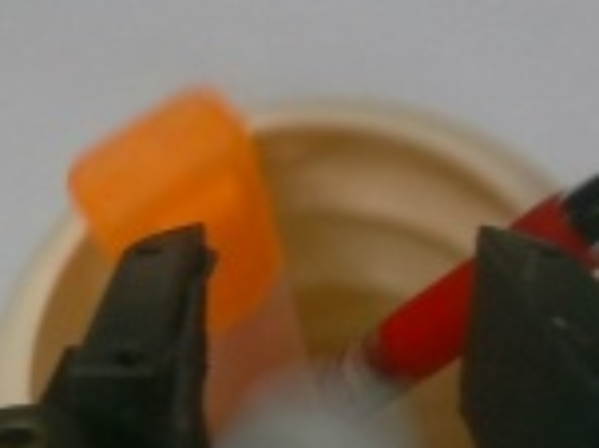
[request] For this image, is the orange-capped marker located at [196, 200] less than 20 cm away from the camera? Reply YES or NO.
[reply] YES.
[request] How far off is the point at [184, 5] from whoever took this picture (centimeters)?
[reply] 29.9 cm.
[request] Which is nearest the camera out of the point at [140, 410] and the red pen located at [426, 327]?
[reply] The point at [140, 410].
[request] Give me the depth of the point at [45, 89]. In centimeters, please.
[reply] 28.6 cm.
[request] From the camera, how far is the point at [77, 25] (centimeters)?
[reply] 30.1 cm.
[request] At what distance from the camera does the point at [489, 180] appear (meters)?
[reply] 0.134 m.
